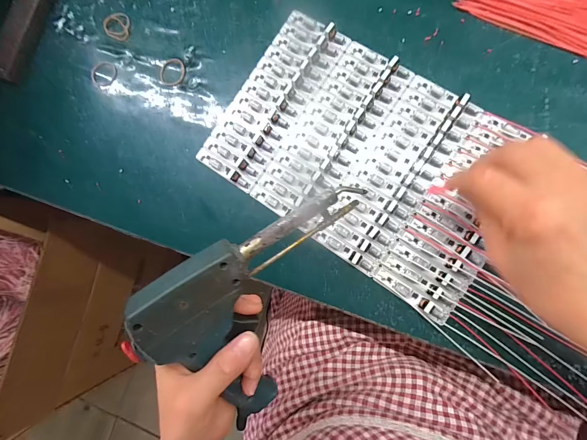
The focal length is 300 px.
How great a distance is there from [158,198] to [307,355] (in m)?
0.266

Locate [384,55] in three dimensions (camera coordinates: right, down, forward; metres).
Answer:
(0.093, -0.169, 0.307)

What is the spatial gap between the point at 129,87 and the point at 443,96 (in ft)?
1.129

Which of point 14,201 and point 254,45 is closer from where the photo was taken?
point 254,45

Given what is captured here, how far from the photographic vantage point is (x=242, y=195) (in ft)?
1.042

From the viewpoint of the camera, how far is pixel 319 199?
0.716 feet

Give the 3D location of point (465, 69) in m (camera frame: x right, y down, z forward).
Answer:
(0.171, -0.149, 0.297)

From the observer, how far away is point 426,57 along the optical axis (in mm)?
303

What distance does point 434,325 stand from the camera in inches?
10.89

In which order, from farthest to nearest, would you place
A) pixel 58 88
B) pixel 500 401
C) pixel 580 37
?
1. pixel 58 88
2. pixel 500 401
3. pixel 580 37

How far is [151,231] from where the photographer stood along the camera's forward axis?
1.087 feet

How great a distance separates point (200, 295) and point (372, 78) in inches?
10.42

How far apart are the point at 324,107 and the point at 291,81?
4.4 cm

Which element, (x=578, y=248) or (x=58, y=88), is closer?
(x=578, y=248)

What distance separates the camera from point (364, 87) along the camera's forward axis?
12.10 inches

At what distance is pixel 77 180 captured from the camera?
35.3 centimetres

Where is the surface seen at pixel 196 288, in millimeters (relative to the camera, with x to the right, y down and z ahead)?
(-62, 44, 192)

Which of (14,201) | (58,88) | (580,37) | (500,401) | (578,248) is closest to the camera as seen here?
(578,248)

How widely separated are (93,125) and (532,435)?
589 mm

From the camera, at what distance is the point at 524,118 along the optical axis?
0.283 meters

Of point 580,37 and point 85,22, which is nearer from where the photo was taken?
point 580,37

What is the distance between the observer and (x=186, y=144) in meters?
0.337

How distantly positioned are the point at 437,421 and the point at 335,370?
110mm
